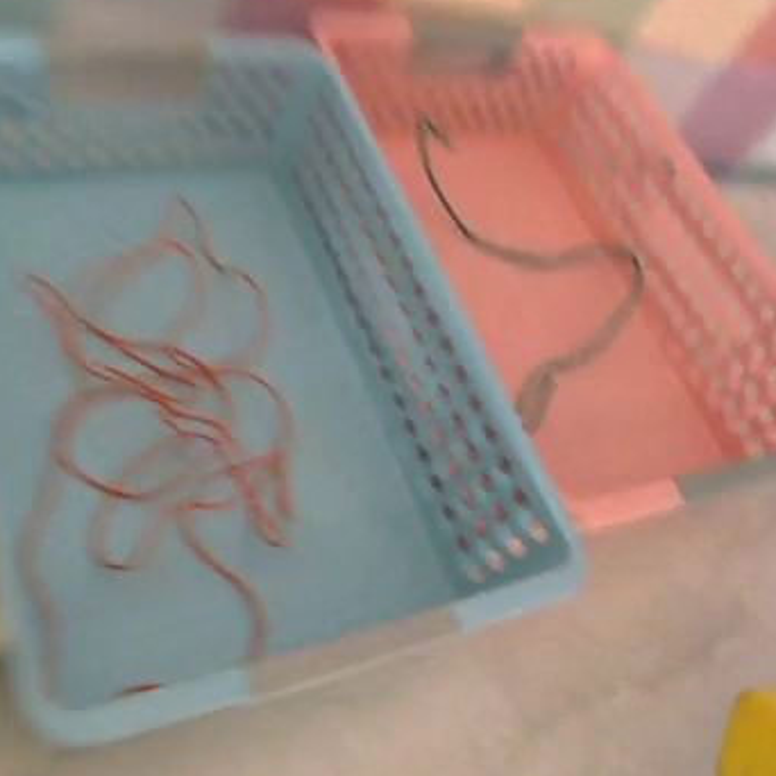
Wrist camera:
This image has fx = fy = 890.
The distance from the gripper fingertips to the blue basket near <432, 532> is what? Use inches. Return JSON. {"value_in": 12.8}
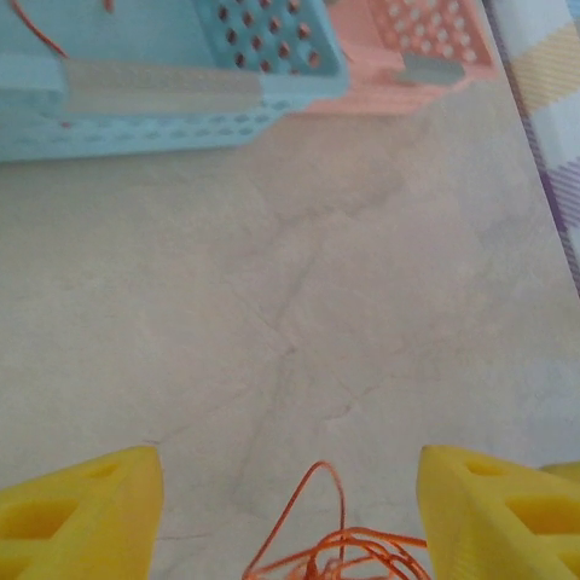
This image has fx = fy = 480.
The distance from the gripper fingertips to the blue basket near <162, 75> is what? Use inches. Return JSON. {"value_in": 5.4}
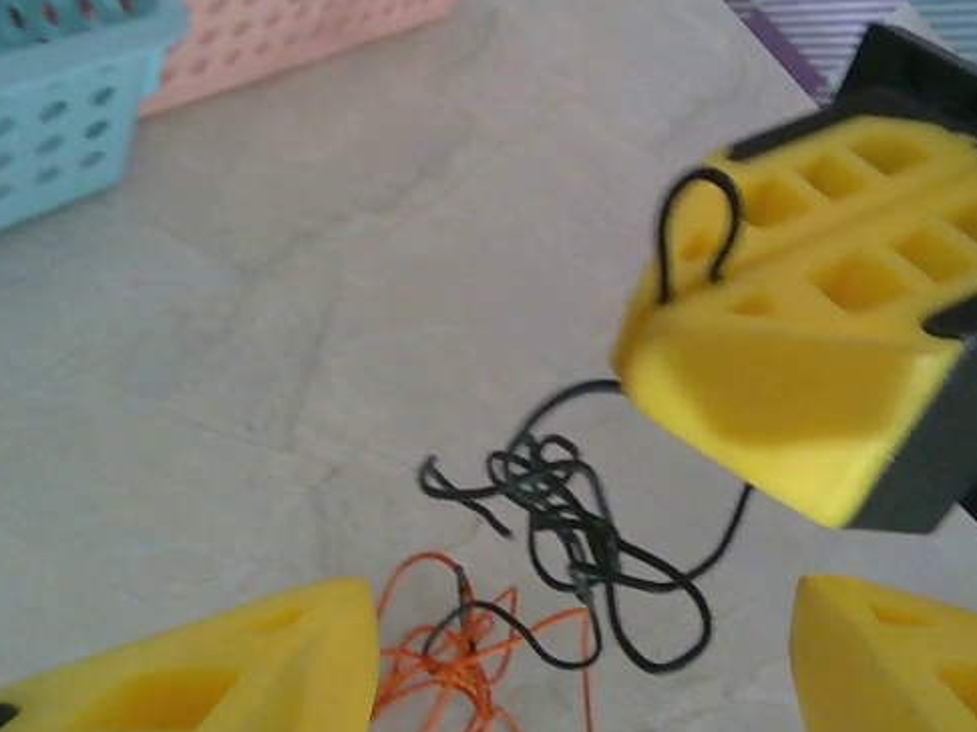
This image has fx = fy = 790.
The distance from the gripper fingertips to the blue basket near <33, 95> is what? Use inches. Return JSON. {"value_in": 8.1}
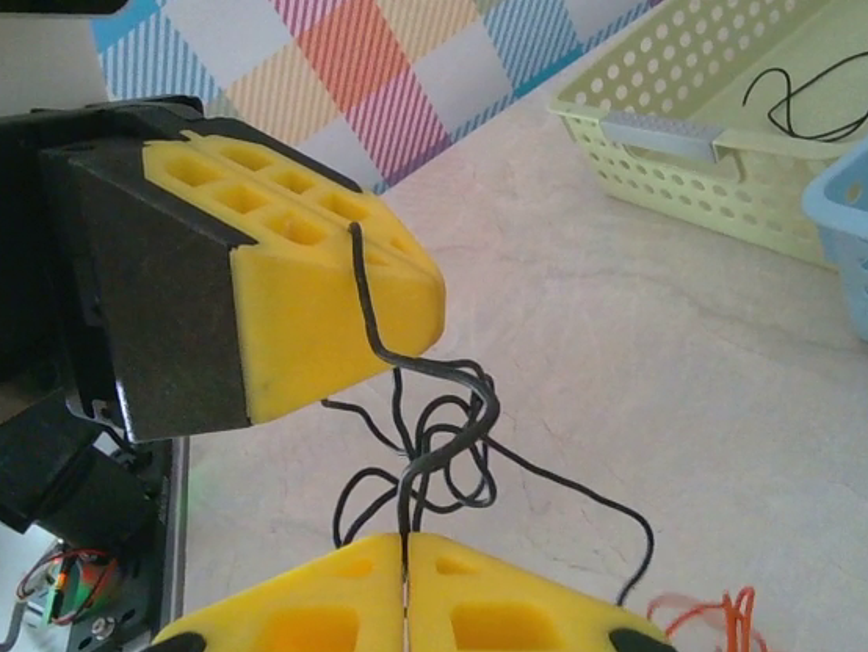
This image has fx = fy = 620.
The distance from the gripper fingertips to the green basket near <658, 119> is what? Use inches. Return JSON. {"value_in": 11.8}
